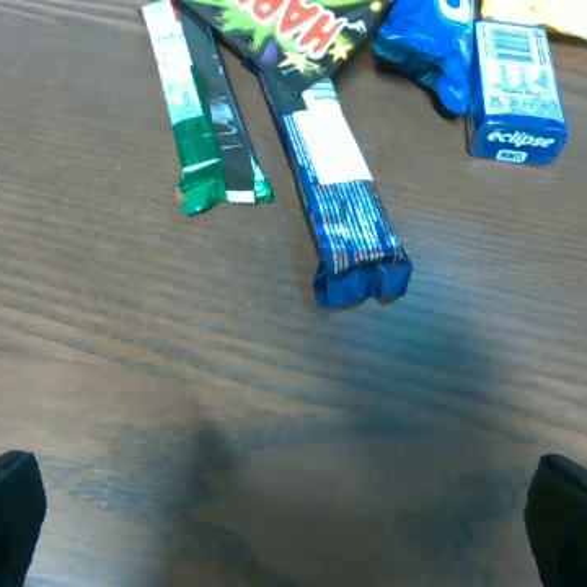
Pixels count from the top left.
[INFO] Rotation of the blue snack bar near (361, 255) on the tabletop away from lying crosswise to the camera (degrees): 76
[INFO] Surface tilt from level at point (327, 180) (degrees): 1
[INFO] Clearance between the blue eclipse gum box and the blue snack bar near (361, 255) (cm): 5.7
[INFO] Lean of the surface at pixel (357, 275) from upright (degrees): 24
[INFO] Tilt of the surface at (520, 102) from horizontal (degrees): 0
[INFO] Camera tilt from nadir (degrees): 29
